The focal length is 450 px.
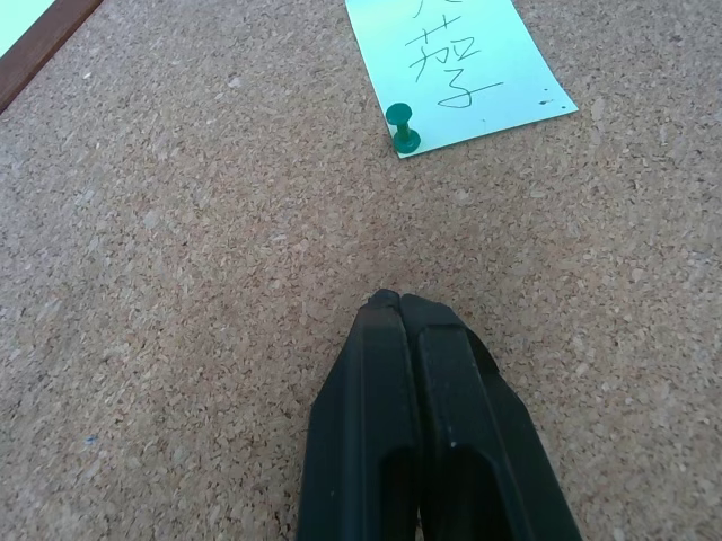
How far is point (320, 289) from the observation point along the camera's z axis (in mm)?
111

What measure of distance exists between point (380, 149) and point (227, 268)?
54 millimetres

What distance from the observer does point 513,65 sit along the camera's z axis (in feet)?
0.43

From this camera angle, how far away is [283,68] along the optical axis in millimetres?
145

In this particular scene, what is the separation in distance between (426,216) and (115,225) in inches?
3.52

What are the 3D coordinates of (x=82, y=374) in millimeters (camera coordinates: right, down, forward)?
(-70, 26, 110)

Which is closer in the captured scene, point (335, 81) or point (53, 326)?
point (53, 326)

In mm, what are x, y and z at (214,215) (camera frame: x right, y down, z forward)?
(-41, -16, 125)

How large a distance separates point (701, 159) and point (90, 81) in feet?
0.63

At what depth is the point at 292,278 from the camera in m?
0.11

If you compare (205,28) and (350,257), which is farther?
(205,28)

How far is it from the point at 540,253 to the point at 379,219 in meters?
0.04

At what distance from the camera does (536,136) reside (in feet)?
0.40

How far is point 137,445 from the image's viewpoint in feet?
0.33

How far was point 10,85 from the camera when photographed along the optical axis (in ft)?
0.52

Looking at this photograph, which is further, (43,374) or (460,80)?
(460,80)

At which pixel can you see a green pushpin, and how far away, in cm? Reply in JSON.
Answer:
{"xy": [399, 126], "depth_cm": 11.7}

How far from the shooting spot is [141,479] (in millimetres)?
98
